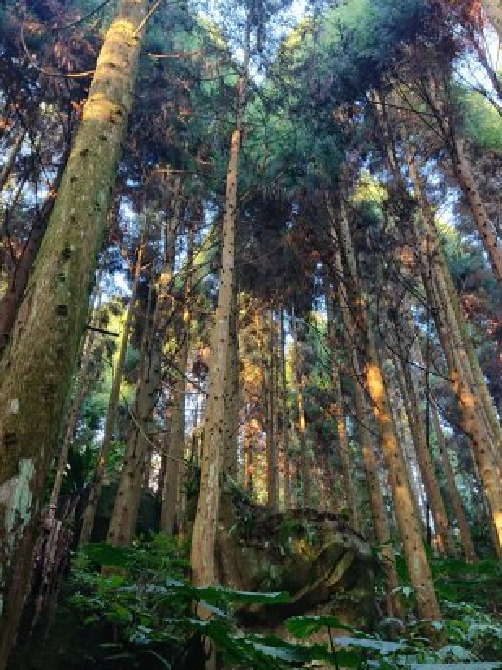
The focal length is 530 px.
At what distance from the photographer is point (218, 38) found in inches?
371

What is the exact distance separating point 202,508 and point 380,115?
314 inches

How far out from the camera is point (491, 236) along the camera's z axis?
821cm

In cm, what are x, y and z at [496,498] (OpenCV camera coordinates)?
(276, 185, 578)

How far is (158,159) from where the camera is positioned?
32.6 feet

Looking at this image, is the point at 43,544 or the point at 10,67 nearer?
the point at 43,544

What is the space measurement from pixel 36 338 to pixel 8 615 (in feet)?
4.16

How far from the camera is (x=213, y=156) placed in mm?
9335

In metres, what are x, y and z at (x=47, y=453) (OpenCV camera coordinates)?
(-0.92, 0.54, 2.43)

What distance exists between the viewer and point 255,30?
8.94 metres

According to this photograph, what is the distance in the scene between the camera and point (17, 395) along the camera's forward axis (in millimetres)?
2481

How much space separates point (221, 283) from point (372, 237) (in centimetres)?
517

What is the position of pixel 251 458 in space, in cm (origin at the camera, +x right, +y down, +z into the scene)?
(1, 435, 1841)

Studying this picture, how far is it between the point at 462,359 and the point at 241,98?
4.83 metres

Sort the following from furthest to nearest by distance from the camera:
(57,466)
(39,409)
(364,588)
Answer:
(57,466) → (364,588) → (39,409)

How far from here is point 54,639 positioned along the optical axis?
259 cm

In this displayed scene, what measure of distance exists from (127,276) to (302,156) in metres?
4.37

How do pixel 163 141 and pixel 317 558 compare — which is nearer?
pixel 317 558

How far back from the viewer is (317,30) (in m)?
9.66

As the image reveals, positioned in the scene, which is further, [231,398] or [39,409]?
[231,398]

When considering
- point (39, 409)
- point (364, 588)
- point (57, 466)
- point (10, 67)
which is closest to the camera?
point (39, 409)

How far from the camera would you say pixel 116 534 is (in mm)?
7379

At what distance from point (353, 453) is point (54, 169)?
1473 centimetres
